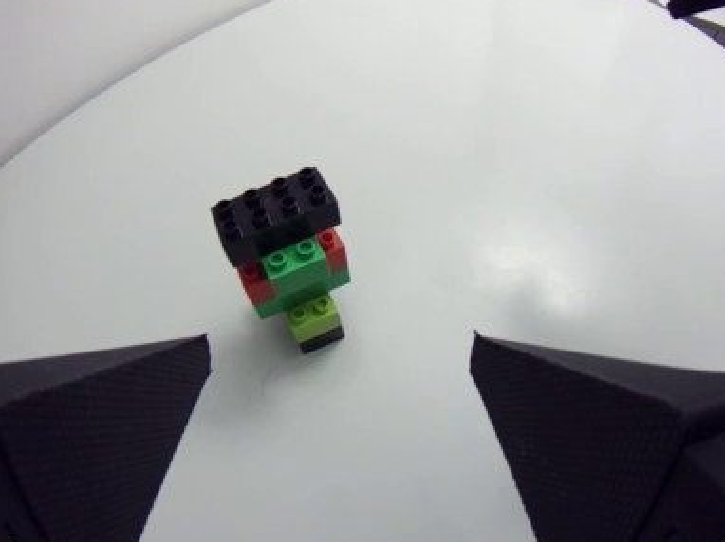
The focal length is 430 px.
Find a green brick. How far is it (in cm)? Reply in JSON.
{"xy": [312, 317], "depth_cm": 26.5}
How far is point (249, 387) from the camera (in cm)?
28.0
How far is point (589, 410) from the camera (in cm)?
5.6
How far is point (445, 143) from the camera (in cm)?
41.1
